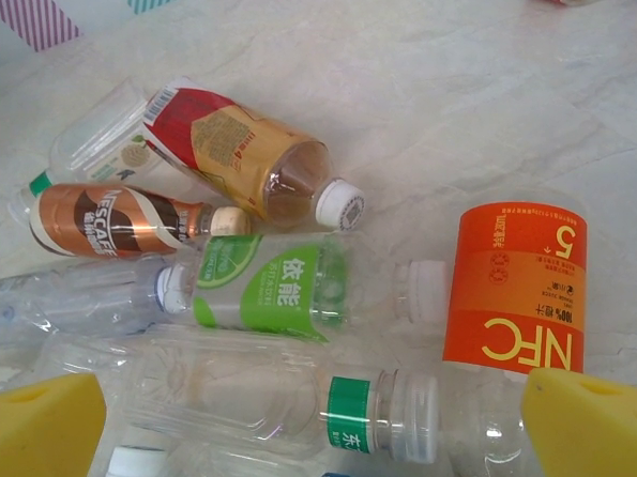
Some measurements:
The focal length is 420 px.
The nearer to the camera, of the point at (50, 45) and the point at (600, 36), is the point at (600, 36).
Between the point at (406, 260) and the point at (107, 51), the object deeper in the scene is the point at (107, 51).
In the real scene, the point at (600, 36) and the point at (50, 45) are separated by 65 centimeters, point to point.
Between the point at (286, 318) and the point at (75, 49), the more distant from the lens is the point at (75, 49).
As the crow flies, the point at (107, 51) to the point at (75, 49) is 7 centimeters.
